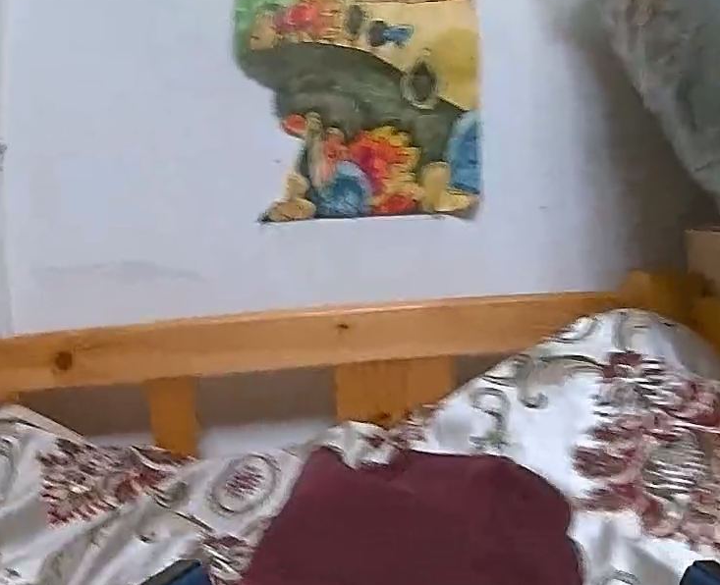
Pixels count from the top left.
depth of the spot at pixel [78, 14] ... 72 cm.
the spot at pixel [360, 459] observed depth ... 64 cm.
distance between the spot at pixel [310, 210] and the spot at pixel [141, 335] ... 22 cm.
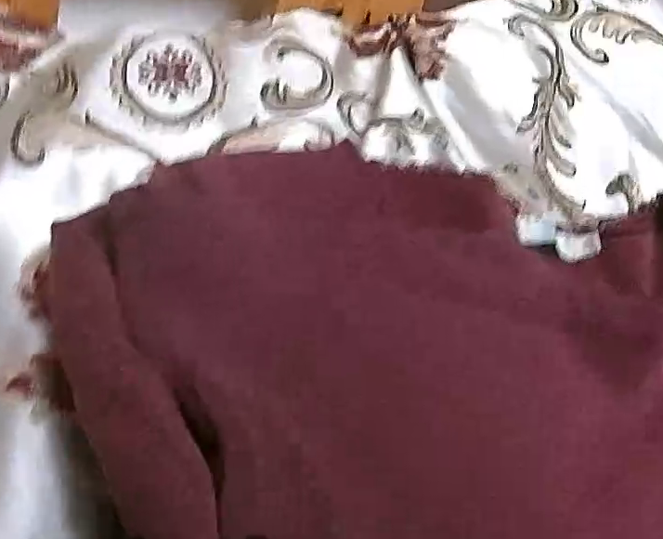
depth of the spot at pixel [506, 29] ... 42 cm.
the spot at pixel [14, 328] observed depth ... 21 cm.
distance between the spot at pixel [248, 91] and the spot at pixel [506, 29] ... 18 cm.
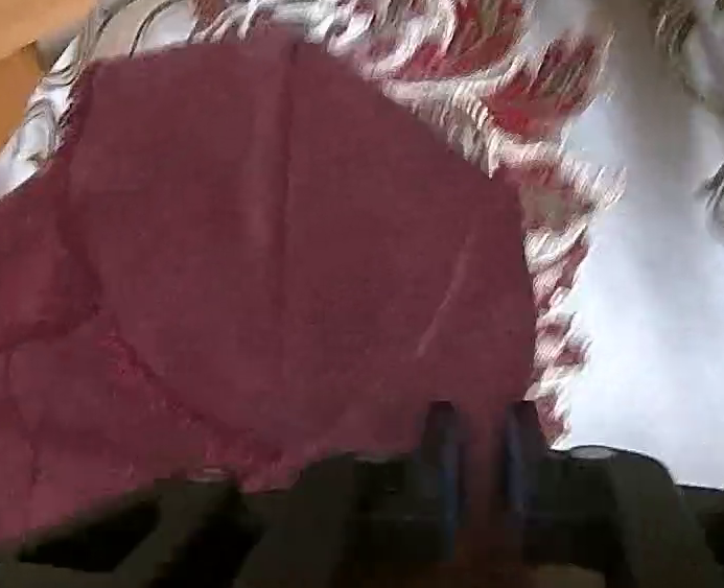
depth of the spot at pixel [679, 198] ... 20 cm.
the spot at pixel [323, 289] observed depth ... 19 cm.
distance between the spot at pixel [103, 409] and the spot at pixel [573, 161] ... 15 cm.
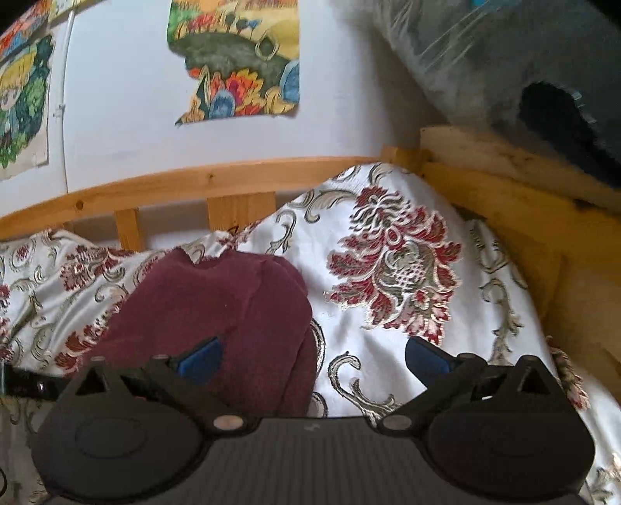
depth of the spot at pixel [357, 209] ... 33 cm.
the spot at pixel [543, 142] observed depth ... 16 cm.
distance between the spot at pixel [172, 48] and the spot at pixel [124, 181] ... 28 cm.
